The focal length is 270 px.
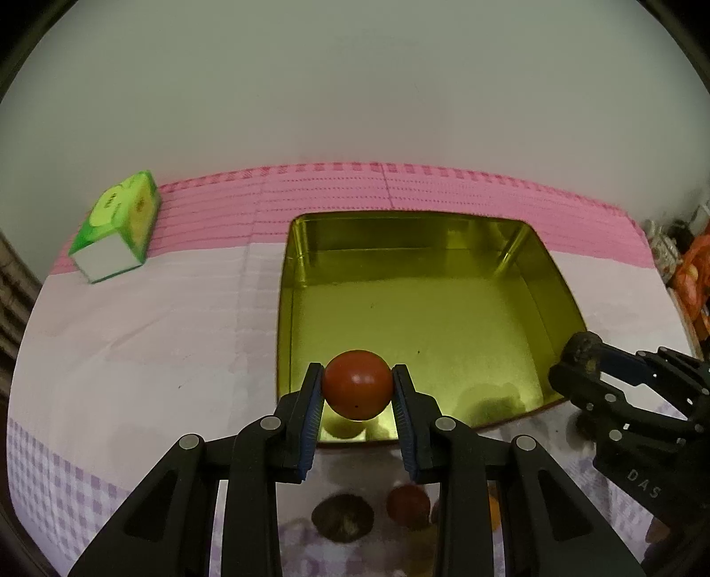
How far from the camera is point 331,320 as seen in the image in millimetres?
218

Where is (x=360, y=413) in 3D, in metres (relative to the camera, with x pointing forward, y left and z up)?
(0.103, -0.002, -0.046)

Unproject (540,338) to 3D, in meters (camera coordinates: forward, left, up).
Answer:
(0.212, -0.175, -0.036)

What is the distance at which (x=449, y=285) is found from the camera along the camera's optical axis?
242mm

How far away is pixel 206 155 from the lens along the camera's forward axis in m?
0.310

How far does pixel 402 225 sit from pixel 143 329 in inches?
10.43

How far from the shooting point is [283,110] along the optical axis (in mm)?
280

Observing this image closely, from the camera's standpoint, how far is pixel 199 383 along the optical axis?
180 millimetres

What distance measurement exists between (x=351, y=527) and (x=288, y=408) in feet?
0.333

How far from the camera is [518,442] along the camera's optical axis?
0.199 ft

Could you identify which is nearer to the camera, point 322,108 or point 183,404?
point 183,404

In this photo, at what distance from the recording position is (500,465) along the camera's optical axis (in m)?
0.059

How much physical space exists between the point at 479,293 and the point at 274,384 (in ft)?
0.643

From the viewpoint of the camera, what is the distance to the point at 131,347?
0.620 feet

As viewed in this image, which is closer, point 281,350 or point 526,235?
point 281,350

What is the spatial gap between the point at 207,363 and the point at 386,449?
15.0cm

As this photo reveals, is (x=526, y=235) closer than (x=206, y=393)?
No
